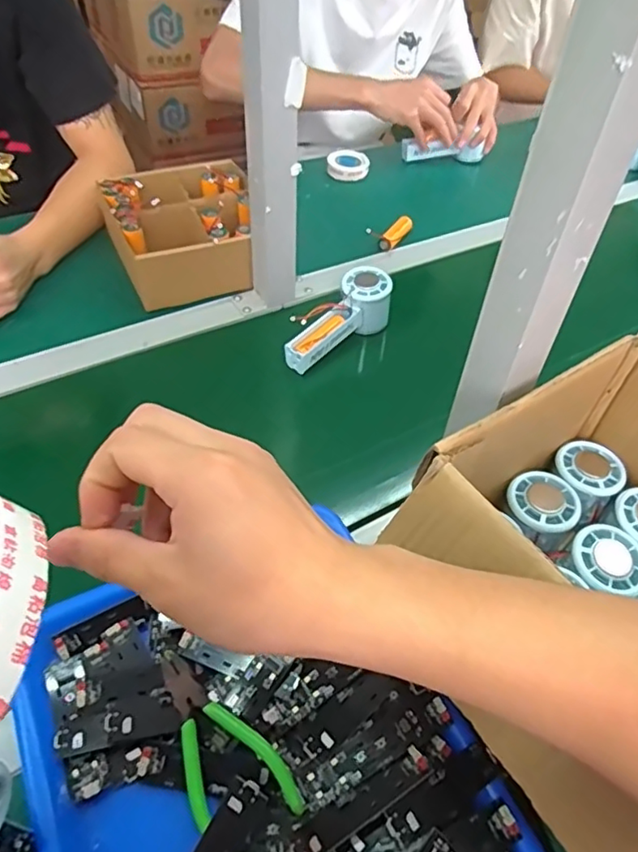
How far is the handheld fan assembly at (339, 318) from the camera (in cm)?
65.7
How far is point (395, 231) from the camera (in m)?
0.805
